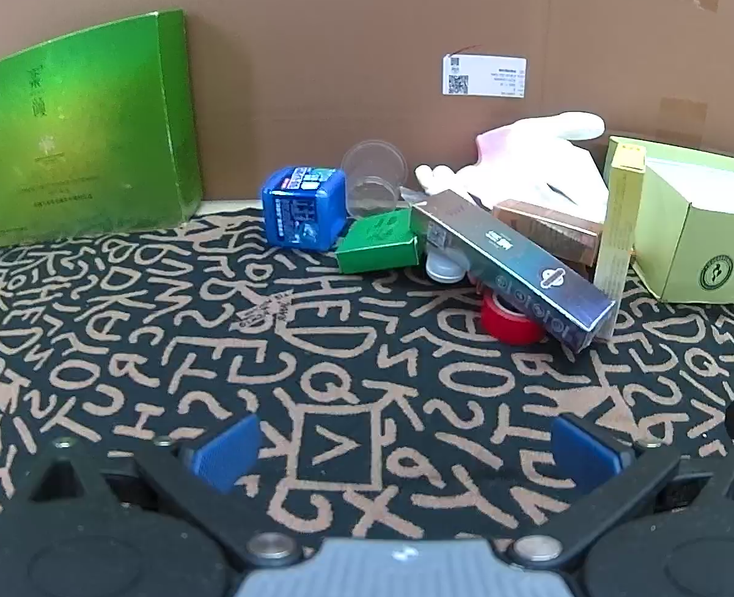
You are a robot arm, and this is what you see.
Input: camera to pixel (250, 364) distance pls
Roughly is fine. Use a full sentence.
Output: In this image, the depth of pixel (250, 364) is roughly 27 centimetres.
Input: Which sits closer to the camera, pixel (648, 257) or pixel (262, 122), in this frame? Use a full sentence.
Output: Of the two, pixel (648, 257) and pixel (262, 122), the one nearest the camera is pixel (648, 257).
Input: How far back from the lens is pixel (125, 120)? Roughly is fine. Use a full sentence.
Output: From the lens, pixel (125, 120) is about 35 centimetres away.
